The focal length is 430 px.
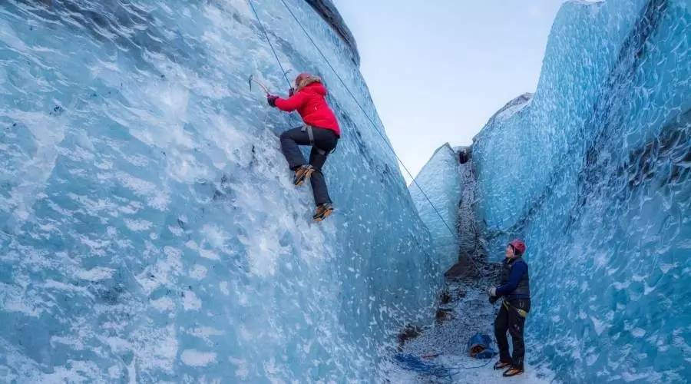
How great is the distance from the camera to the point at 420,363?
17.4 ft

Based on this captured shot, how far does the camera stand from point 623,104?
5266 millimetres

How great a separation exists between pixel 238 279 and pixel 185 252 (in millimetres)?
490

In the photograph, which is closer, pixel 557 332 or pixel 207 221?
pixel 207 221

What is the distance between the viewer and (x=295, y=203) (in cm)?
445

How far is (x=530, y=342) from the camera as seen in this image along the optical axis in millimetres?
5402

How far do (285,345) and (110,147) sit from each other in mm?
2068

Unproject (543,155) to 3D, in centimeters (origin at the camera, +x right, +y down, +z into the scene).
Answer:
(422, -78, 918)

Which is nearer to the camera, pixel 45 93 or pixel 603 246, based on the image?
pixel 45 93

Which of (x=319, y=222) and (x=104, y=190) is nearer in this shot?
(x=104, y=190)

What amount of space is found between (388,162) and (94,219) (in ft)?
20.8

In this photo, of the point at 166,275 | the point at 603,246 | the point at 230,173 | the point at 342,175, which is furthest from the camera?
the point at 342,175

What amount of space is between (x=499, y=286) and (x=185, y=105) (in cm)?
375

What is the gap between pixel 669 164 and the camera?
3971 mm

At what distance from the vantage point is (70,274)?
2586mm

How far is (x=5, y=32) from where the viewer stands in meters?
2.95

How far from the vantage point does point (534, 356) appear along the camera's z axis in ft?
16.7

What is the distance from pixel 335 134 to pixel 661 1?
393 cm

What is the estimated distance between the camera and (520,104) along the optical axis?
1434 centimetres

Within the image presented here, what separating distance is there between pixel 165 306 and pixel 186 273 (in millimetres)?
306

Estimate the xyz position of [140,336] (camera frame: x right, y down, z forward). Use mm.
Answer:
(-1295, 908, 2713)

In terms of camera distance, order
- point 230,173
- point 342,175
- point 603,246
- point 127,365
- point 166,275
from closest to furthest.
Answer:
point 127,365
point 166,275
point 230,173
point 603,246
point 342,175

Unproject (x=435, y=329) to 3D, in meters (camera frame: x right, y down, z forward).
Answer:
(1.39, 2.12, 6.61)
